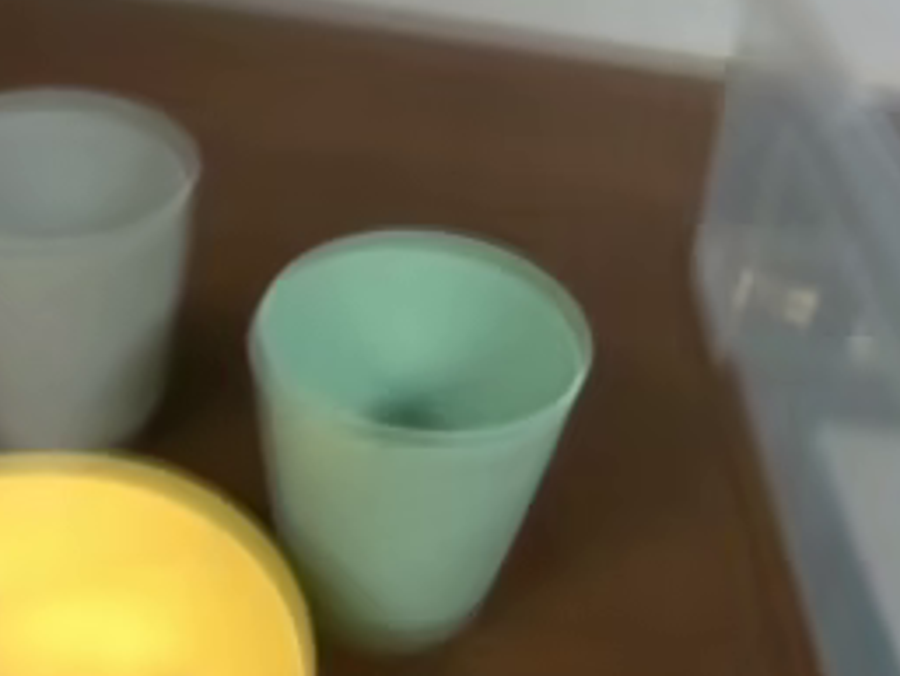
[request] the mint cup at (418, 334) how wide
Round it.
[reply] 7 cm.
